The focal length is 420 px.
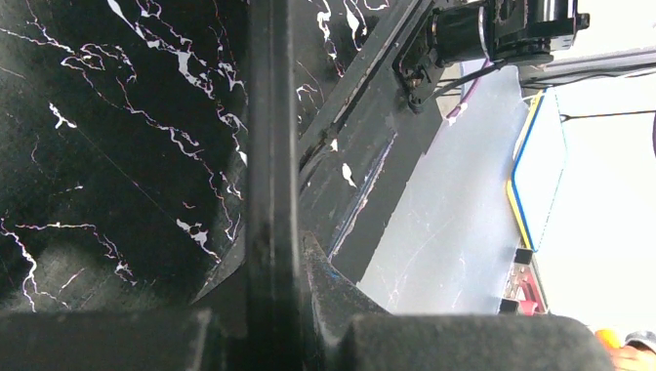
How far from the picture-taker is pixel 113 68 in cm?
22.2

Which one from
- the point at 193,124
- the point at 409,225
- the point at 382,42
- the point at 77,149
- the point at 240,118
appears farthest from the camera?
the point at 409,225

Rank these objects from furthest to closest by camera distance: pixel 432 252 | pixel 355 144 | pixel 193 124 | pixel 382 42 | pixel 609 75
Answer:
pixel 609 75 → pixel 432 252 → pixel 382 42 → pixel 355 144 → pixel 193 124

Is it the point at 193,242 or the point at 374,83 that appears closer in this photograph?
the point at 193,242

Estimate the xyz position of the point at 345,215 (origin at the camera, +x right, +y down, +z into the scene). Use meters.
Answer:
(0.015, 0.027, 0.390)

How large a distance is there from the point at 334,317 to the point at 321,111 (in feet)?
0.993

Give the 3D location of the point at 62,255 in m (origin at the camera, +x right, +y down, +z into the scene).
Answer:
(-0.135, 0.036, 0.205)

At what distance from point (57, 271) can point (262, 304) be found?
18.9 cm

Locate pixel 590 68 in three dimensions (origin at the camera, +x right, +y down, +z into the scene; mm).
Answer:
(436, -195, 732)

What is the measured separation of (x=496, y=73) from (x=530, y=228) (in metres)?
0.312

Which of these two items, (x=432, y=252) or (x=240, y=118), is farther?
(x=432, y=252)

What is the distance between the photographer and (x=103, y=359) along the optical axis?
0.030 m

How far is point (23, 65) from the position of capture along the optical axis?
18.8 cm

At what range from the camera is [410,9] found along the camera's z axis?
0.468 meters

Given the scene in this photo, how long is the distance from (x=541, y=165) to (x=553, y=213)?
5.76 inches

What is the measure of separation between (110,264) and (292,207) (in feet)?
0.648

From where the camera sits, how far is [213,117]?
27.4 centimetres

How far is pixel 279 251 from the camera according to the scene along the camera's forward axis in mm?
66

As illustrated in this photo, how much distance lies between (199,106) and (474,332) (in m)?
0.257

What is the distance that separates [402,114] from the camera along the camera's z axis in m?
0.463

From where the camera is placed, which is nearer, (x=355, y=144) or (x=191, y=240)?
(x=191, y=240)

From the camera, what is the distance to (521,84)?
786 mm

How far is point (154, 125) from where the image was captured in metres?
0.241
